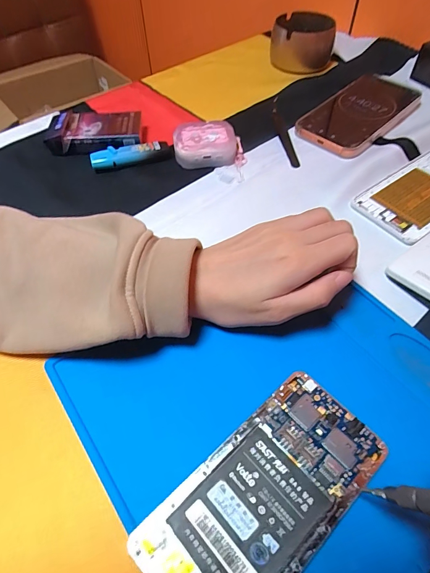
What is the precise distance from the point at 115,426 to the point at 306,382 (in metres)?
0.127

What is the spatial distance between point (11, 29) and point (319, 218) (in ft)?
3.910

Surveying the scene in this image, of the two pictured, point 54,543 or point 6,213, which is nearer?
point 54,543

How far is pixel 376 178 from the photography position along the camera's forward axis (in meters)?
0.364

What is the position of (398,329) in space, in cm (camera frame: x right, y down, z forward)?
(13.5, 3.2, 26.8)

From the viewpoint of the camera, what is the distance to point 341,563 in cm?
18.8

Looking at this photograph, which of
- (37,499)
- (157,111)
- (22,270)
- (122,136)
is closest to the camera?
(37,499)

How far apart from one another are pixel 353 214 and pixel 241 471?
250 millimetres

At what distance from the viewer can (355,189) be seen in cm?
35.9

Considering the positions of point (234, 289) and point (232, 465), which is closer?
point (232, 465)

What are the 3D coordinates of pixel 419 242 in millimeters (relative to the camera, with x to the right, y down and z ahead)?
(175, -37, 311)

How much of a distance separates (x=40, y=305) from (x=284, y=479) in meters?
0.188

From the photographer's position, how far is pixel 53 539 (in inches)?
7.71

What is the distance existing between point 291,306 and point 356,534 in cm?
13.0

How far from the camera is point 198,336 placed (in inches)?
10.50

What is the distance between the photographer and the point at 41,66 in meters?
0.978

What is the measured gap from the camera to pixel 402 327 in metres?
0.269

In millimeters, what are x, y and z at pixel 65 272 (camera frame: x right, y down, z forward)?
(-99, -9, 241)

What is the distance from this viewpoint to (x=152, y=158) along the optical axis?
0.392 meters

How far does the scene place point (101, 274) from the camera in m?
0.237

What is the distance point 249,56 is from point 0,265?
0.495 meters

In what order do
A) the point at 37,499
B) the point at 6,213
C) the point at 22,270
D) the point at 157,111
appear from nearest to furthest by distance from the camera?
the point at 37,499 < the point at 22,270 < the point at 6,213 < the point at 157,111
